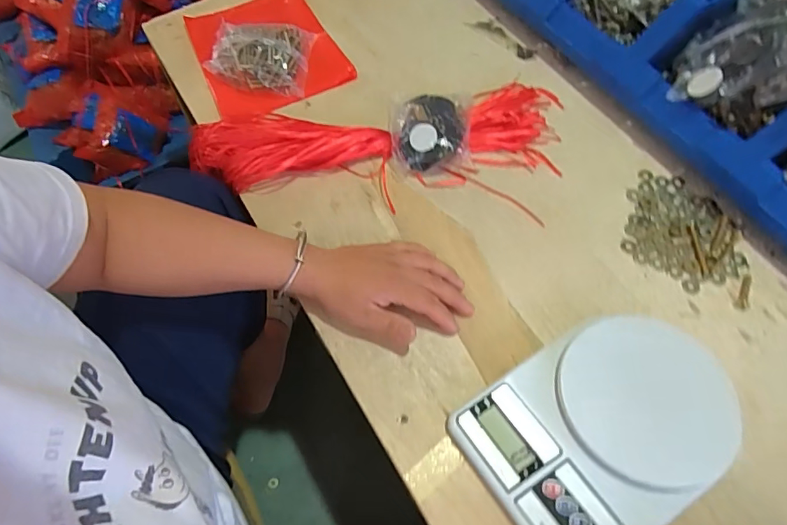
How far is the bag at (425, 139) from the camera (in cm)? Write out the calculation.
Endpoints: (429, 94), (429, 174)
Actual size ≈ 9.3 cm
Size in pixels = 174 − 94 = 80 px
Focal length ≈ 490 px
Distance = focal length × actual size ÷ size in pixels = 490 × 9.3 ÷ 80 = 57.0 cm
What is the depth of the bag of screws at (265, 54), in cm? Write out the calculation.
Endpoints: (211, 51), (308, 67)
Actual size ≈ 12.7 cm
Size in pixels = √((308 − 211)² + (67 − 51)²) = 98 px
Distance = focal length × actual size ÷ size in pixels = 490 × 12.7 ÷ 98 = 63.5 cm
